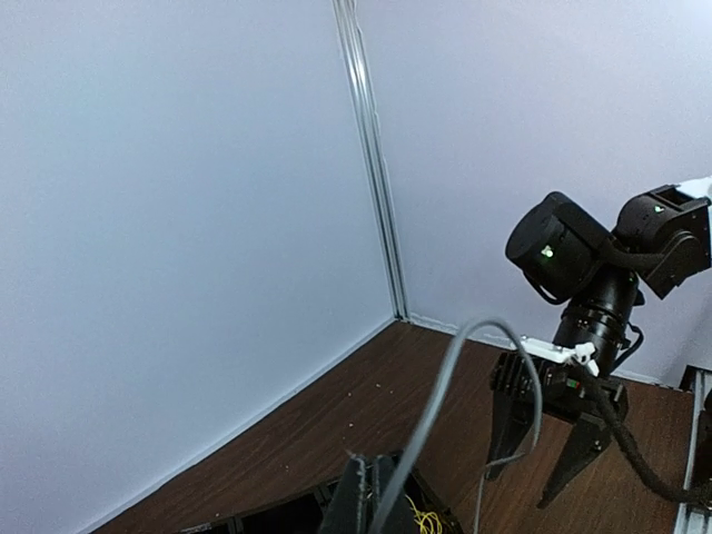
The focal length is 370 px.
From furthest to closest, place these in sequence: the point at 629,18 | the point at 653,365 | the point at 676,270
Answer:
1. the point at 653,365
2. the point at 629,18
3. the point at 676,270

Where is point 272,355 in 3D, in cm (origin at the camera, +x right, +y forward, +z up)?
(-18.7, 72.4, -15.4)

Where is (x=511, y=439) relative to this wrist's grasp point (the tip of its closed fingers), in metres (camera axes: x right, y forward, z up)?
(0.115, 0.173, -0.076)

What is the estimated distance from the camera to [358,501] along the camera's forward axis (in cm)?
7.1

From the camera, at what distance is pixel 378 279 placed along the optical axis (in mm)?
922

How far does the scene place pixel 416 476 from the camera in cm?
41.7

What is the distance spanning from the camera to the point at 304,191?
0.728 metres

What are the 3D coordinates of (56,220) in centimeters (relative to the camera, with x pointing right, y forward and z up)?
(-44.7, 41.1, 8.3)

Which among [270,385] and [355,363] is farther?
[355,363]

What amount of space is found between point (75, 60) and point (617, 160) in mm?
858

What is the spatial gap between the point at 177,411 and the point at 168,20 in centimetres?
67.5

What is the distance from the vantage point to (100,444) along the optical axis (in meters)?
0.482

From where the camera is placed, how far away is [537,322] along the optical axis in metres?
0.722

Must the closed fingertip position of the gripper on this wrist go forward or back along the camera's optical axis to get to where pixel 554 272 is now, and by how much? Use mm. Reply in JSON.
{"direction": "forward", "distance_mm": 158}

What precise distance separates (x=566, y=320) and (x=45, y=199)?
647mm

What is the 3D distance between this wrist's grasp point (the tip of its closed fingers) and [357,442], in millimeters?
546

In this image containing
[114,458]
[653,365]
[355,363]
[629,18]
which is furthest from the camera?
[355,363]

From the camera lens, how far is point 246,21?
560mm

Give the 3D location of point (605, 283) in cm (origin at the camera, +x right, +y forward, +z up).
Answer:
(19.0, 25.5, -0.4)

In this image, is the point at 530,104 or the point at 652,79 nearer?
the point at 652,79

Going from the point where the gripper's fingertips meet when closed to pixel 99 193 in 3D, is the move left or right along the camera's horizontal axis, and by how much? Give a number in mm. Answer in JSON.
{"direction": "left", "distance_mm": 397}

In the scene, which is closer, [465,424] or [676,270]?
[676,270]

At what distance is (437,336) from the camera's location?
0.836 metres

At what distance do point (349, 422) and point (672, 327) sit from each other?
0.621 m

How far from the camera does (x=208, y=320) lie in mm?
619

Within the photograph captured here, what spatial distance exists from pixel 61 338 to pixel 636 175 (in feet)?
3.058

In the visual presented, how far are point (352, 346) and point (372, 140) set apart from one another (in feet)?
1.568
